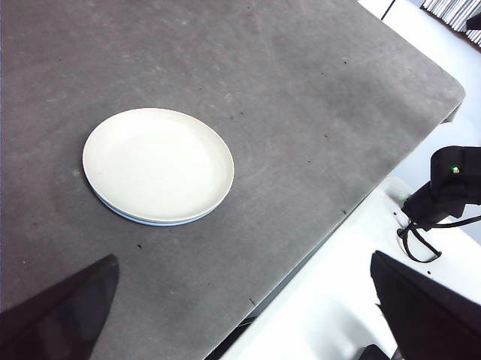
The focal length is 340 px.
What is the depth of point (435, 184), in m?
0.51
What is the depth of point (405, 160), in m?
0.67
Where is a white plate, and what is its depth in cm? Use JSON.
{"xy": [157, 164], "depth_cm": 50.0}
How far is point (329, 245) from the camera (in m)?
0.51
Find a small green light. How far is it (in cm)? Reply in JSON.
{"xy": [455, 170], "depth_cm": 48.9}
